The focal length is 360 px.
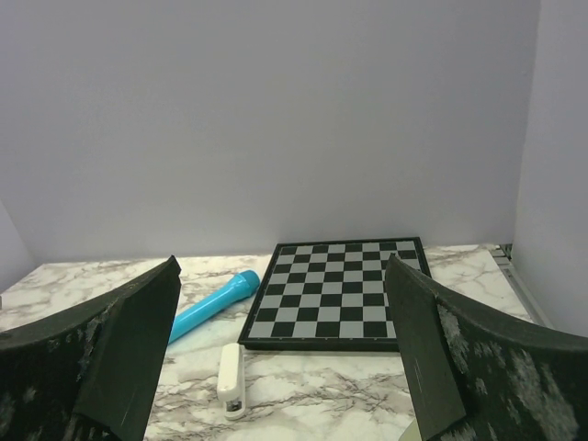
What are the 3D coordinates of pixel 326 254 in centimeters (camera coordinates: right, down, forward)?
(6.4, 6.9, 76.4)

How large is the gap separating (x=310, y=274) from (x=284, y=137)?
278 millimetres

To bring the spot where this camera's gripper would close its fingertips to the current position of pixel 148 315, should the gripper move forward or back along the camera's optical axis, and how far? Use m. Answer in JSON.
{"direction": "back", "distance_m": 0.031}

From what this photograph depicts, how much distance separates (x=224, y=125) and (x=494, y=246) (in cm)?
61.6

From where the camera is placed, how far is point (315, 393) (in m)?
0.48

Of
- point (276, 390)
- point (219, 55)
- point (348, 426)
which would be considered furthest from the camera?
point (219, 55)

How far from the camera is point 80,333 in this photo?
0.269 feet

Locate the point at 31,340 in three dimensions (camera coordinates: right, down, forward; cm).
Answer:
(-5.4, 2.4, 7.3)

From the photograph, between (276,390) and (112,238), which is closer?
(276,390)

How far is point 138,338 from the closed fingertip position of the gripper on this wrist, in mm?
60

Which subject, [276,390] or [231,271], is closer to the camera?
[276,390]

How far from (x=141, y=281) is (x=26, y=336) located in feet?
0.15

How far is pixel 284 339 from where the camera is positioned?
55.6 centimetres

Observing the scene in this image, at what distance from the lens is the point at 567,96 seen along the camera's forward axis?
519 millimetres

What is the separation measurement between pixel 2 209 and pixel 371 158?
3.025 feet

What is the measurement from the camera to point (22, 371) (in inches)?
2.54

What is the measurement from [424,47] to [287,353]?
562 millimetres

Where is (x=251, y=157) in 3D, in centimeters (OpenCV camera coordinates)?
(-9.4, -13.6, 75.7)

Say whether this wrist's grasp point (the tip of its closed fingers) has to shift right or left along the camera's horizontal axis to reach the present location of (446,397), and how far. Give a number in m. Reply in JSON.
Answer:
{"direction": "right", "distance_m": 0.044}

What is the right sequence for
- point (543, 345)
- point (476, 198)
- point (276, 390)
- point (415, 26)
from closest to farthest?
point (543, 345) < point (276, 390) < point (415, 26) < point (476, 198)

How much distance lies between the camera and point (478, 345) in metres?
0.07

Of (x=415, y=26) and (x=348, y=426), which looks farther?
(x=415, y=26)

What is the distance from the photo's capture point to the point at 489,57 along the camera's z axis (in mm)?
612

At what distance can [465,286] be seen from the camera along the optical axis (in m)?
0.64

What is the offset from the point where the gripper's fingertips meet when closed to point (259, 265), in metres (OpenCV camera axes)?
(-0.076, 0.075, 0.658)

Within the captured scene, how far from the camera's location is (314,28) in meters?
0.63

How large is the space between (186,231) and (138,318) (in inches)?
30.82
